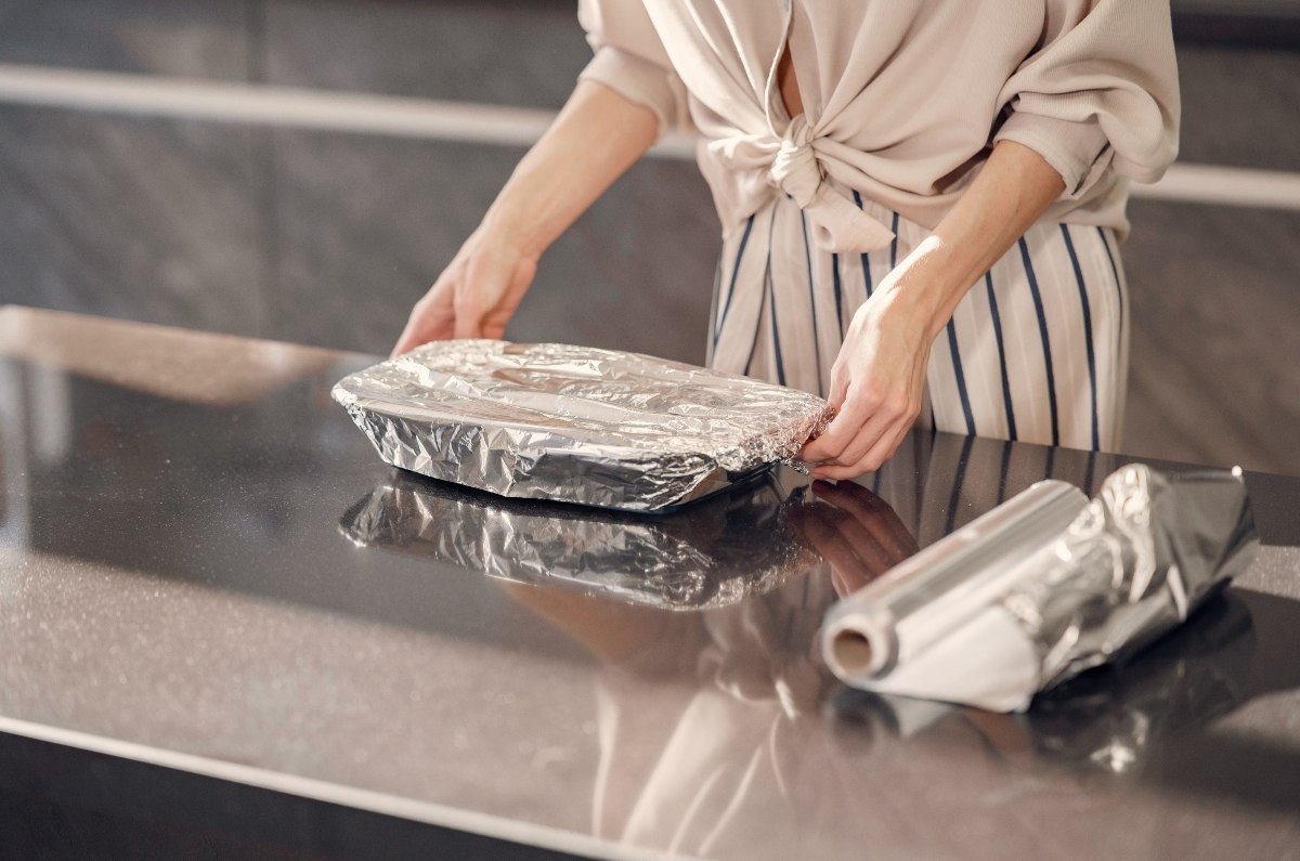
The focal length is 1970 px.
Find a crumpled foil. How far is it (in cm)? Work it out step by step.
Location: (574, 421)
Opposite edges: (333, 394), (820, 429)
Size in the image = √((820 − 333)² + (429 − 394)²) = 488 px
Physical size ≈ 34.4 cm
Depth = focal length × physical size ÷ size in the image = 1970 × 34.4 ÷ 488 = 138.9 cm
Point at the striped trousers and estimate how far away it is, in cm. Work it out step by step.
Location: (986, 348)
Opposite edges: (716, 285), (1126, 355)
Size in the image = √((1126 − 716)² + (355 − 285)²) = 416 px
Physical size ≈ 36.6 cm
Depth = focal length × physical size ÷ size in the image = 1970 × 36.6 ÷ 416 = 173.3 cm
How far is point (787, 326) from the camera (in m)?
1.818
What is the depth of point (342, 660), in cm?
115.4
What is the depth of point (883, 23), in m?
1.590
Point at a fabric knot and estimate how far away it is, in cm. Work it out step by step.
Location: (820, 195)
Opposite edges: (781, 138), (863, 250)
Size in the image = √((863 − 781)² + (250 − 138)²) = 139 px
Physical size ≈ 11.9 cm
Depth = focal length × physical size ÷ size in the image = 1970 × 11.9 ÷ 139 = 168.7 cm
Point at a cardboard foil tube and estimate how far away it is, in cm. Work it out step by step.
Location: (944, 583)
Opposite edges: (827, 664), (1077, 490)
Size in the image = √((1077 − 827)² + (664 − 490)²) = 305 px
Physical size ≈ 17.4 cm
Depth = focal length × physical size ÷ size in the image = 1970 × 17.4 ÷ 305 = 112.4 cm
